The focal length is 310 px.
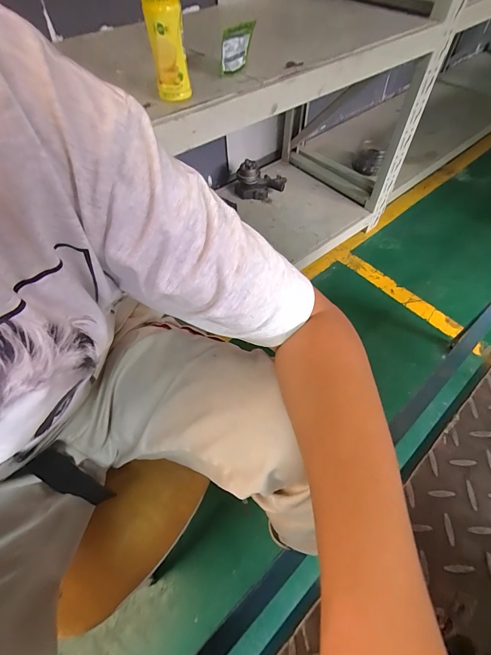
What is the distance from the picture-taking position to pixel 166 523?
0.50 metres

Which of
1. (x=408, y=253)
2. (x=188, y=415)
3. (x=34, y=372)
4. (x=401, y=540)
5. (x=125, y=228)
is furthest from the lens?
(x=408, y=253)

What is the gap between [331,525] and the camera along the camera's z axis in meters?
0.16

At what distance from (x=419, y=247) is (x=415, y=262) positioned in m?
0.08

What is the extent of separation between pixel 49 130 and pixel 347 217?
135.4 centimetres

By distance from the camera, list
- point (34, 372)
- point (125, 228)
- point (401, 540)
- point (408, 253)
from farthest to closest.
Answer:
point (408, 253) → point (34, 372) → point (125, 228) → point (401, 540)

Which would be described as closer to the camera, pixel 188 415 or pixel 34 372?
pixel 34 372

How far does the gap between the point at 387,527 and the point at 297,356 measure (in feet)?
0.40

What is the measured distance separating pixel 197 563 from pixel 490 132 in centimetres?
247.2

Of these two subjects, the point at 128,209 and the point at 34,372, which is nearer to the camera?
the point at 128,209

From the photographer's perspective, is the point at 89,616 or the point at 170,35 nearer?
the point at 89,616

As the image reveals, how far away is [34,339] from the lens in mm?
196

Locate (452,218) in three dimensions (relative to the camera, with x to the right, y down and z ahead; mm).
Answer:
(944, -496, 1428)

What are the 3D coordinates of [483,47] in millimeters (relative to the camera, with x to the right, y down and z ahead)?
(1438, -1698, 1899)

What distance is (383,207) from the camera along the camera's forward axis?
4.539ft

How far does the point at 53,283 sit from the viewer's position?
0.638 ft

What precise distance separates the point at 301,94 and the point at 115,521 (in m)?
0.88

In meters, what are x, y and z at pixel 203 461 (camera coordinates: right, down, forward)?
(-0.045, 0.141, 0.331)

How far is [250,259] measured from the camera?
0.734ft

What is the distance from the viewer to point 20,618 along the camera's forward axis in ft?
0.98

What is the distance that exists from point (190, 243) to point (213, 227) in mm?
19

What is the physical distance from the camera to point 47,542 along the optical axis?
0.36 m

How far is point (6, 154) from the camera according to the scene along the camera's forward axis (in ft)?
0.47
